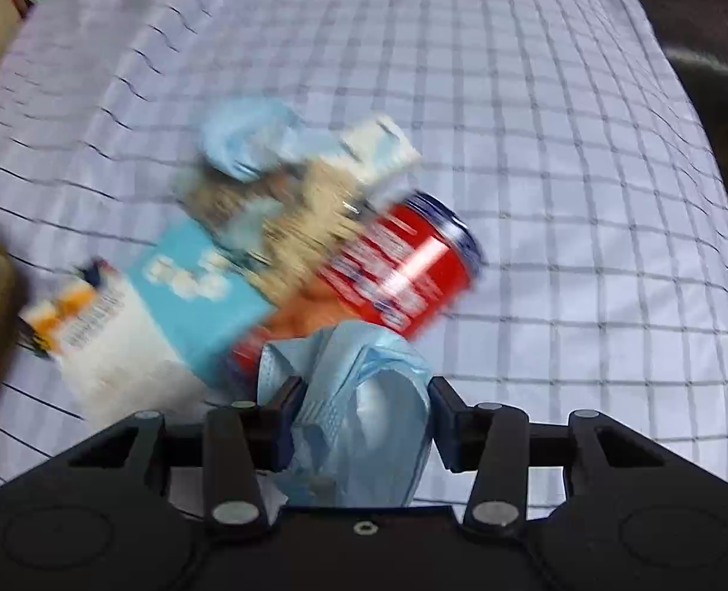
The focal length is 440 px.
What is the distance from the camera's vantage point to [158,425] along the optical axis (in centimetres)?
8.5

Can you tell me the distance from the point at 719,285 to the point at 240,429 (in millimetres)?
355

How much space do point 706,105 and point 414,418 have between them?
69.1 centimetres

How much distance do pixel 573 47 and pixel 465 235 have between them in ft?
1.048

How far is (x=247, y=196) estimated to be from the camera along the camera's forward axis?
0.302 metres

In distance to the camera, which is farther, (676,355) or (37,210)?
(37,210)

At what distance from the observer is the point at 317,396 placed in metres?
0.129

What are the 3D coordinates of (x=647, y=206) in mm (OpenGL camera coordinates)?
(223, 68, -293)

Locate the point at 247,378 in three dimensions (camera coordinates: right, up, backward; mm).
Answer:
(-60, -43, -222)

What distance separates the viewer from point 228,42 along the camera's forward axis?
1.323 feet

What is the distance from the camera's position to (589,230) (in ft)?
0.947

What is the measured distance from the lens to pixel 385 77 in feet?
1.193

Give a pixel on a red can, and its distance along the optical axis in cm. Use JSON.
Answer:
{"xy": [405, 267], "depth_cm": 23.2}

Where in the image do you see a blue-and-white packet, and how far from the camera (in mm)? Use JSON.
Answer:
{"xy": [167, 315], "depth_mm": 254}

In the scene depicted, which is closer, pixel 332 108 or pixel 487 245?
pixel 487 245

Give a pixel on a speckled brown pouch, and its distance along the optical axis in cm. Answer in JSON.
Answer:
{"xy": [292, 220], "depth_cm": 27.3}

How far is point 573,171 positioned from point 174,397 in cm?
32.6

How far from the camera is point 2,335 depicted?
263 mm

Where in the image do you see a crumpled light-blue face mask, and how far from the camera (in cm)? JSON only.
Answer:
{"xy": [363, 410], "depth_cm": 13.1}

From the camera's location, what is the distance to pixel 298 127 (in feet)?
1.057

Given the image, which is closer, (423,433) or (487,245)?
(423,433)
